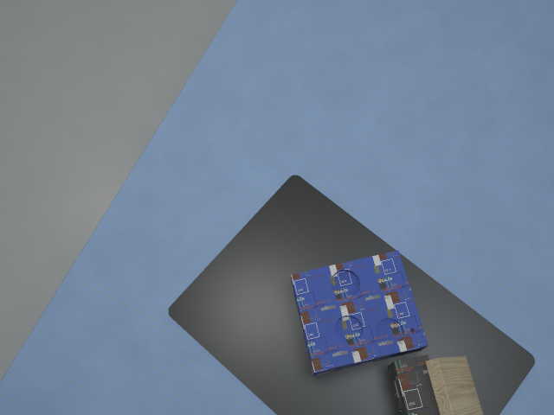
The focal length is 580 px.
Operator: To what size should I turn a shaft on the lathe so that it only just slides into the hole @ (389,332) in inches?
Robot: ~1.4 inches
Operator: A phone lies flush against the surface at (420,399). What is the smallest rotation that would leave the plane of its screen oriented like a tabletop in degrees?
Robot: ~0 deg
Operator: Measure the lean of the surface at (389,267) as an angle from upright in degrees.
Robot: ~90 deg
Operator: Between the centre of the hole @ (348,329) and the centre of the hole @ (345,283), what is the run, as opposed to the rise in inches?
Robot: ~2.3 inches
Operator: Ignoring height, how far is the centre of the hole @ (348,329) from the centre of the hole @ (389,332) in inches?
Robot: ~2.0 inches
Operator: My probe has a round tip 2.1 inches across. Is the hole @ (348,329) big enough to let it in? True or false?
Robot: false
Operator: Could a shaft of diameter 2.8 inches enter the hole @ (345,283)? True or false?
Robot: false
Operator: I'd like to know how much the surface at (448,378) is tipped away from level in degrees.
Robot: ~50 deg
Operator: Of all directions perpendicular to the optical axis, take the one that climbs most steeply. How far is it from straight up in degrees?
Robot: ~69 deg
